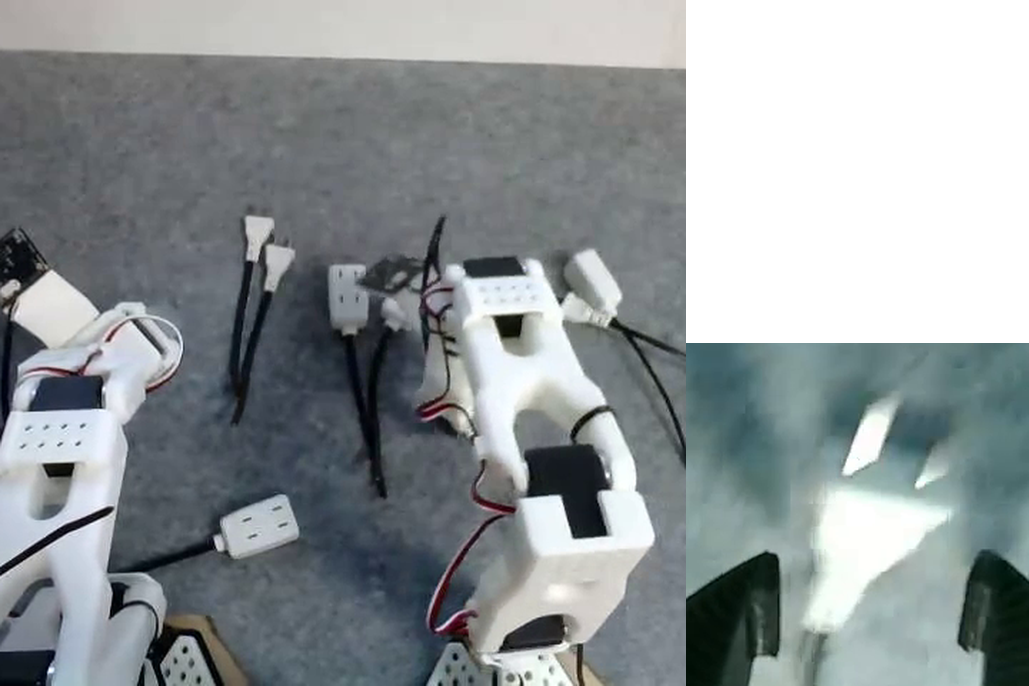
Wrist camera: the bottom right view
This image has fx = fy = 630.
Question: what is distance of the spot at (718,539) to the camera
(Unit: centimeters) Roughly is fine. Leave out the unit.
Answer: 13

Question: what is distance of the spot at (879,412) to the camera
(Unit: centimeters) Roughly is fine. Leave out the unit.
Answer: 11

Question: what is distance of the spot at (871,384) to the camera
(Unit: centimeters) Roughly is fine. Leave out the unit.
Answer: 11

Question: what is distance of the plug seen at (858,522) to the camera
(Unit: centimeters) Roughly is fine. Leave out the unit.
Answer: 13

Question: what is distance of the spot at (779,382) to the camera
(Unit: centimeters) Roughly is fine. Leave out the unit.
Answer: 11

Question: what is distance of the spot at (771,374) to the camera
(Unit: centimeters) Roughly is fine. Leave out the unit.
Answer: 11

